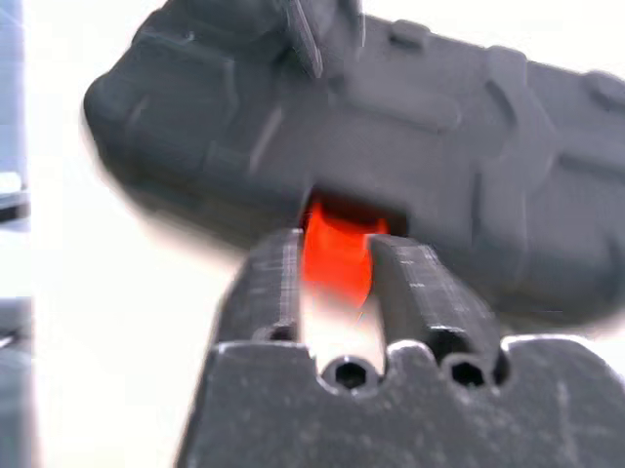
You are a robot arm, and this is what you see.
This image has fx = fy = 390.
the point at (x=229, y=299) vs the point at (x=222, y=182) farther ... The point at (x=222, y=182)
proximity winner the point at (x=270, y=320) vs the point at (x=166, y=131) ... The point at (x=270, y=320)
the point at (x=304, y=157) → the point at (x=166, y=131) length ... 54 millimeters
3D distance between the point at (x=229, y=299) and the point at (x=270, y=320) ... 13 millimeters
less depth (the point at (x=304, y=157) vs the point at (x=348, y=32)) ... The point at (x=304, y=157)
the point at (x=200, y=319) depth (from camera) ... 173 millimeters
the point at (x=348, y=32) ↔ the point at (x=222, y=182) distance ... 93 millimeters
